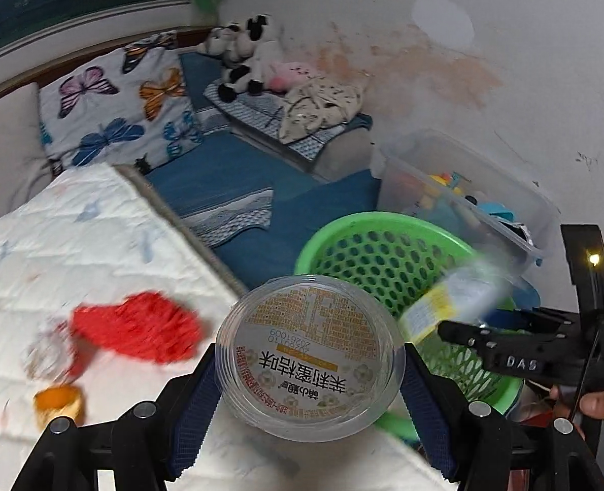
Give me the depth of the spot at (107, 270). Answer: It's roughly 27.8 cm from the lens.
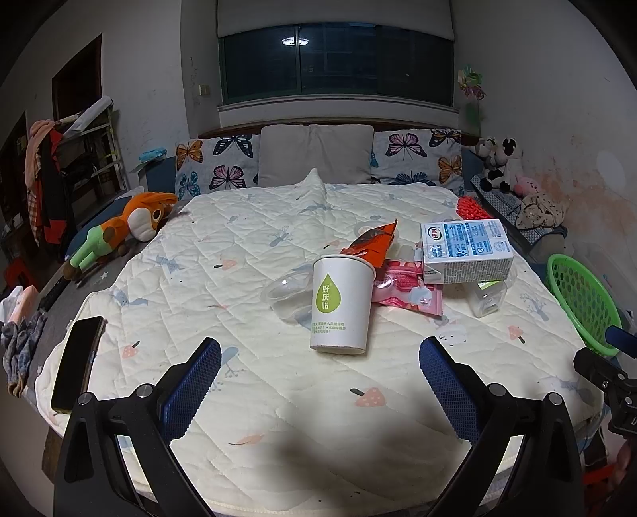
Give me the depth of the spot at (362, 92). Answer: It's roughly 162.6 cm from the lens.
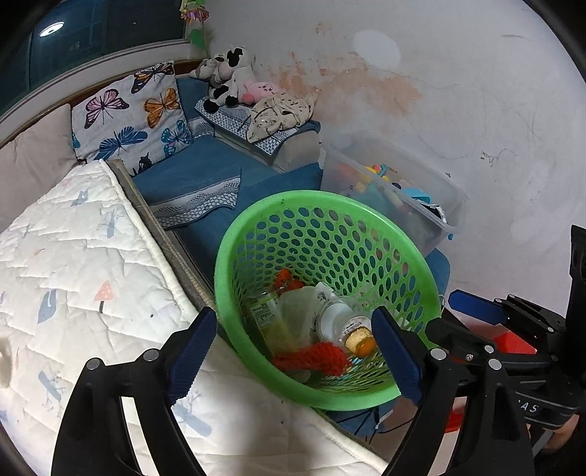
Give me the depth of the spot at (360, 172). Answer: It's roughly 50.6 cm from the lens.
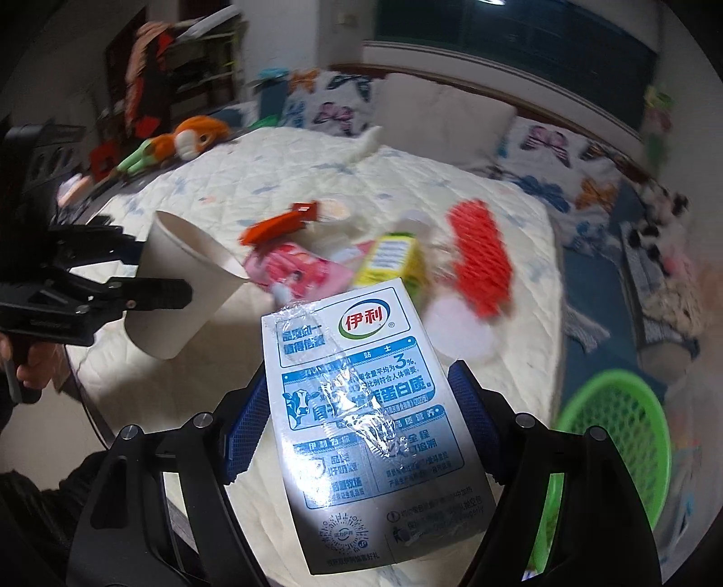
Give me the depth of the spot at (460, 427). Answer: It's roughly 7.9 cm from the lens.
